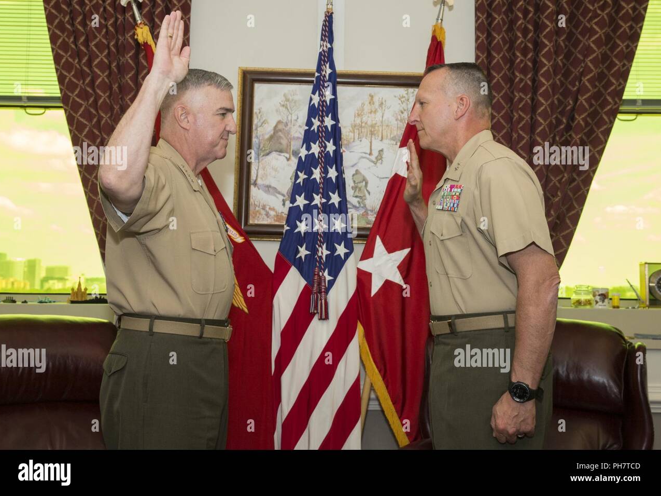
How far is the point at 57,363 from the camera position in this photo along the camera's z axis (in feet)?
7.90

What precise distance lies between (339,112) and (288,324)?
130 centimetres

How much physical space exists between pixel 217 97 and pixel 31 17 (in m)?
2.17

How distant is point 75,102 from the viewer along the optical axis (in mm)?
3374

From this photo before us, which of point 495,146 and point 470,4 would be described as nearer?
point 495,146

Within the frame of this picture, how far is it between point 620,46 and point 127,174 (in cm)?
309

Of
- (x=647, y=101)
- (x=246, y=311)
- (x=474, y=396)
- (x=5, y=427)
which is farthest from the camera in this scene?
(x=647, y=101)

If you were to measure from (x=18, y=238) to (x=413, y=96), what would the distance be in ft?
8.68

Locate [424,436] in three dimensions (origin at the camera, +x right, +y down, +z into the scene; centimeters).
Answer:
(45, 90, 280)

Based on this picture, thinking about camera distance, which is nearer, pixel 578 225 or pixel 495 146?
pixel 495 146

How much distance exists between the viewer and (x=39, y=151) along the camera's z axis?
3837 mm

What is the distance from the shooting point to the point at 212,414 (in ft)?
6.59

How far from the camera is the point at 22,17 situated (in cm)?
368

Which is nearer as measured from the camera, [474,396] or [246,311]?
[474,396]

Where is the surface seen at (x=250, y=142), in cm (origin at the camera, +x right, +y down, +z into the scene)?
(-47, -62, 347)

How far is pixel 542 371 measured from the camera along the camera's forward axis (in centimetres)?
178

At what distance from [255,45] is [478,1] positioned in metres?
1.36

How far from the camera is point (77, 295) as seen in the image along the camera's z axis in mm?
3428

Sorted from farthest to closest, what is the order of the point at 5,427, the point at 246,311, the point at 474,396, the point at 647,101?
the point at 647,101
the point at 246,311
the point at 5,427
the point at 474,396

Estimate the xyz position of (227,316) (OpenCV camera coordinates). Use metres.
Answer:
(-0.38, 0.25, 2.18)

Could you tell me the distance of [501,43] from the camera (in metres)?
3.47

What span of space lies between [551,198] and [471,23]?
118 centimetres

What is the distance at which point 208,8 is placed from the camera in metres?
3.54
